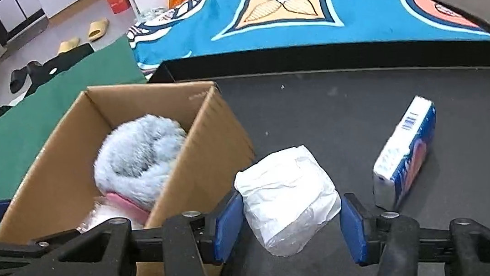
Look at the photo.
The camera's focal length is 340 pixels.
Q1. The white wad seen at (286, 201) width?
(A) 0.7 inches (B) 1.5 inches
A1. (B)

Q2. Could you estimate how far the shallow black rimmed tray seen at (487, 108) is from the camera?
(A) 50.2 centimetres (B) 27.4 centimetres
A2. (B)

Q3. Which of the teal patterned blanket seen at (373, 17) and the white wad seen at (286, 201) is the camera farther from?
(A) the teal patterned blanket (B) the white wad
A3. (A)

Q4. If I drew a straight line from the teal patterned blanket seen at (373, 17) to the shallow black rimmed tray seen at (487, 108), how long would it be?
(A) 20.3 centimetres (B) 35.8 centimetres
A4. (A)

